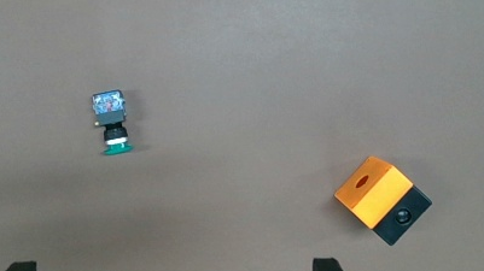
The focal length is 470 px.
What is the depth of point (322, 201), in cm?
61.4
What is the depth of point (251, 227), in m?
0.616
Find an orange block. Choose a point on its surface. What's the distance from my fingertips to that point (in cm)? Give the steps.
Where the fingertips would meet: pixel (176, 267), depth ≈ 16.4 cm
Orange block: pixel (377, 186), depth ≈ 53.7 cm
Forward = object depth − fingertip depth = 53.7 − 16.4 = 37.3 cm
Right of the fingertips ≈ 20.7 cm
Down from the fingertips ≈ 4.2 cm
Total distance = √(forward² + right² + down²) = √(37.3² + 20.7² + 4.2²) = 42.9 cm
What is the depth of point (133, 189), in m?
0.611
